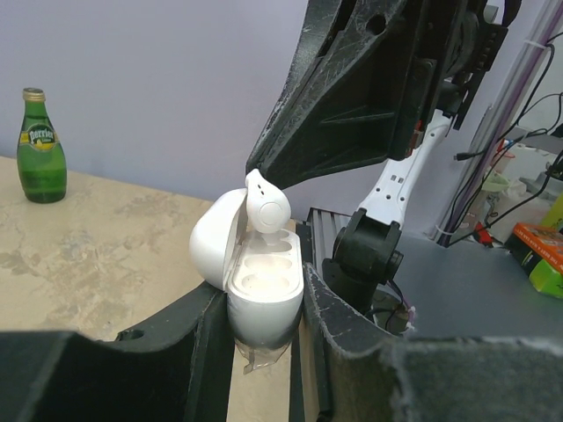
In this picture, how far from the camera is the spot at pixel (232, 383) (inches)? 15.0 inches
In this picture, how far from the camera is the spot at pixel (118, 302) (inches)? 17.4 inches
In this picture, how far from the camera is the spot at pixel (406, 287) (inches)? 23.5 inches
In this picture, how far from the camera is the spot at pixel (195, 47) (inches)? 25.0 inches
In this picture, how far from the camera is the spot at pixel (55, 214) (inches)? 22.5 inches
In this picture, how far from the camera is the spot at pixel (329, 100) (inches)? 5.7 inches
